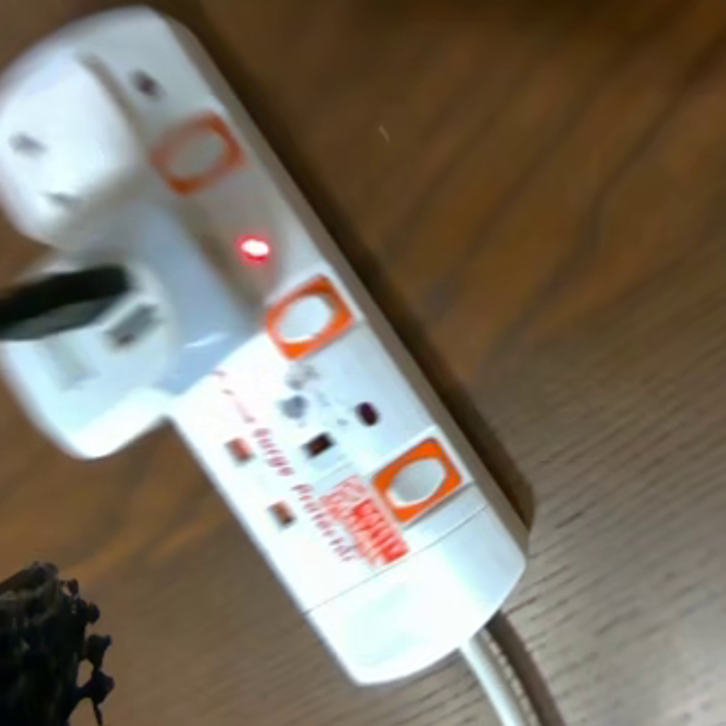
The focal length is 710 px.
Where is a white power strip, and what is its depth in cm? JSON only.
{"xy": [216, 246], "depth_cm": 17.6}
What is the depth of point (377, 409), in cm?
19.1
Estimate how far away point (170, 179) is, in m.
0.191
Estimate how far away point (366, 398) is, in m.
0.192
